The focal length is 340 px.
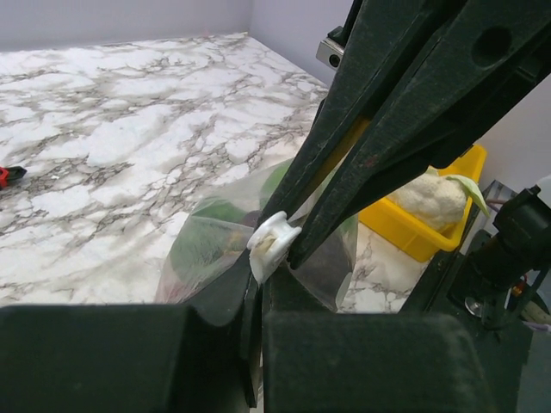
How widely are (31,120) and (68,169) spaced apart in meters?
0.112

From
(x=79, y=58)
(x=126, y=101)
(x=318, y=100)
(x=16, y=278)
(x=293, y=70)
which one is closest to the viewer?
(x=16, y=278)

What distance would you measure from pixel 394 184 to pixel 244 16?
0.931 metres

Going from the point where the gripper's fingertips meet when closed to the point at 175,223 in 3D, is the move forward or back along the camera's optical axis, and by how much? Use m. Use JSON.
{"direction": "forward", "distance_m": 0.254}

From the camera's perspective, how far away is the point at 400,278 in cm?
45.2

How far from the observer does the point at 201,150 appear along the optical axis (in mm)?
514

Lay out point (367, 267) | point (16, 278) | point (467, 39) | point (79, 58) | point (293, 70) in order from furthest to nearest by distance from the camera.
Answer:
point (293, 70)
point (79, 58)
point (367, 267)
point (16, 278)
point (467, 39)

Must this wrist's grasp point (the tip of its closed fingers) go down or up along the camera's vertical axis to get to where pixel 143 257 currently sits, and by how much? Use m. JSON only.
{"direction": "down", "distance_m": 0.032}

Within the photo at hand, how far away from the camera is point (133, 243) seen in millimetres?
368

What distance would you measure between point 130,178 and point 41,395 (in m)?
0.442

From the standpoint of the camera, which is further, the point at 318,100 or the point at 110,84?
the point at 318,100

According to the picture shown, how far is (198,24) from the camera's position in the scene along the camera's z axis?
80.5cm

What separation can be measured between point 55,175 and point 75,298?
172 mm

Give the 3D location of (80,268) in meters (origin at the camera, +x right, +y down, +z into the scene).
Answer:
(-0.195, 0.057, 0.331)

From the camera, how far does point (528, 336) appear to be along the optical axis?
44.1cm

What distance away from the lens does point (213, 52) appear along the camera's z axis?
0.770 m

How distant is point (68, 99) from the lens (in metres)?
0.504

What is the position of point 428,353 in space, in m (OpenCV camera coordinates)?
(0.013, 0.013, 0.030)

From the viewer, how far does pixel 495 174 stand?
28.21 inches

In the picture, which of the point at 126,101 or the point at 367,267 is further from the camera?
the point at 126,101

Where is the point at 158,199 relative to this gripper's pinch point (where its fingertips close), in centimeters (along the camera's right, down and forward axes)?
(-14.3, -3.3, 27.3)

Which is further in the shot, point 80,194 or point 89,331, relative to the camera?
point 80,194

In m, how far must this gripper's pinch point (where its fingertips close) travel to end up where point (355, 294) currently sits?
0.292

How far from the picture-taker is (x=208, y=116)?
58.4 cm

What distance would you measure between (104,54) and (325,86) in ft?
1.586

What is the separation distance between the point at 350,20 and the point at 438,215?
1.192ft

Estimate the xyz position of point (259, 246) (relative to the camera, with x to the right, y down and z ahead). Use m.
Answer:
(-0.005, 0.011, 0.102)
